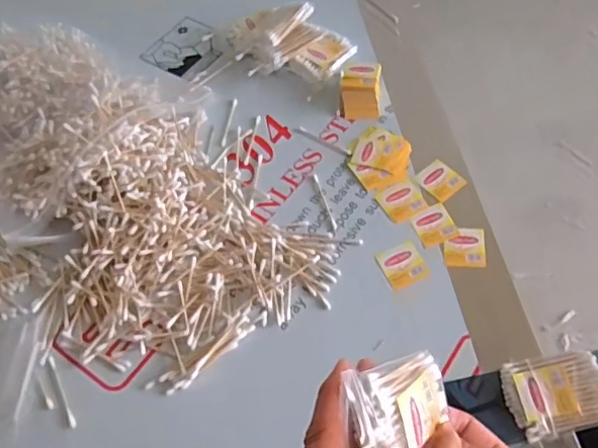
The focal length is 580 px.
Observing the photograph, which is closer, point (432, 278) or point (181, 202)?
point (432, 278)

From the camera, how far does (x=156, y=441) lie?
49.3cm

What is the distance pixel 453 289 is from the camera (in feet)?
1.723

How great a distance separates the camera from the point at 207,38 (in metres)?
0.737

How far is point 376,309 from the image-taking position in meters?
0.529

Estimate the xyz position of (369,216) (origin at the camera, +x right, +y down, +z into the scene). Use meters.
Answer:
(0.072, -0.007, 0.580)

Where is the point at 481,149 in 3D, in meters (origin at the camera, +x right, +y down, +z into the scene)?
(0.449, -0.184, 1.385)

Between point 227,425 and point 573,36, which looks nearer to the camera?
point 227,425

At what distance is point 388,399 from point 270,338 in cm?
25.4

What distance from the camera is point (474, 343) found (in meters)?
0.498

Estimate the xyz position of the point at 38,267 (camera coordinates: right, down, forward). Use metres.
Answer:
(-0.251, 0.042, 0.583)

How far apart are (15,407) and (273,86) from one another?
1.370ft

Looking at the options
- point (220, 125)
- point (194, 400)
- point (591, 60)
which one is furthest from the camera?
point (591, 60)

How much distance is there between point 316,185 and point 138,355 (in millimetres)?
238

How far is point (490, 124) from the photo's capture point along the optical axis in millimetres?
1380

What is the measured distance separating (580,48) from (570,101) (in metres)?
0.150

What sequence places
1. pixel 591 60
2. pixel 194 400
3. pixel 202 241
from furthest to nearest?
1. pixel 591 60
2. pixel 202 241
3. pixel 194 400

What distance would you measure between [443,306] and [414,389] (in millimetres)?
227

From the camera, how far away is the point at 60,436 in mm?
495

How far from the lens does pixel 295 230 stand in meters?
0.579

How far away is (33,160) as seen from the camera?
1.869ft

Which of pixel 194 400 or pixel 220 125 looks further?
pixel 220 125

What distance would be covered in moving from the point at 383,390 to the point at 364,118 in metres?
0.422
